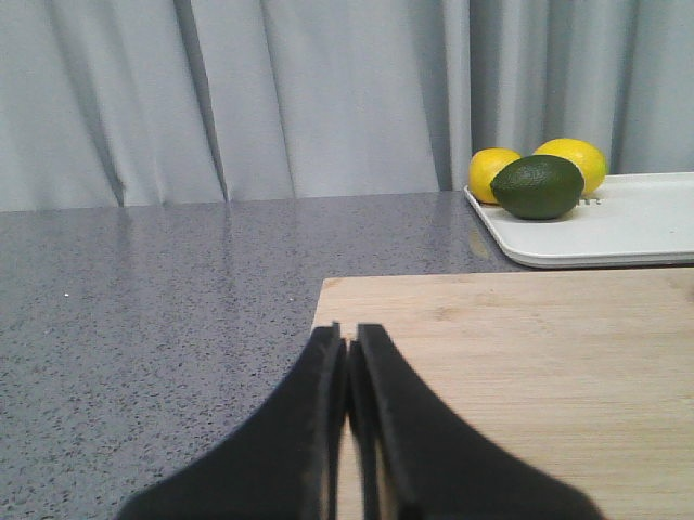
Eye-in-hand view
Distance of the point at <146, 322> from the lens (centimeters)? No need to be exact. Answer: 38
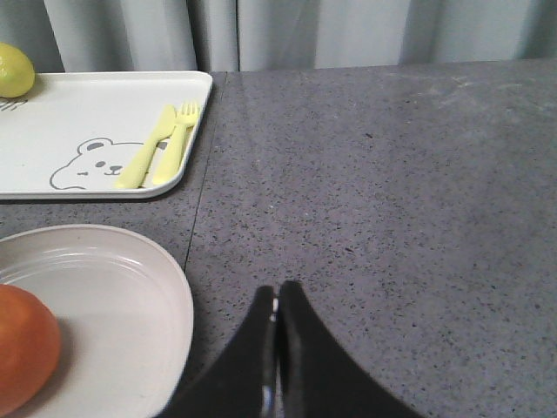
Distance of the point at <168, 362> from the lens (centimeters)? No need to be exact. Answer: 25
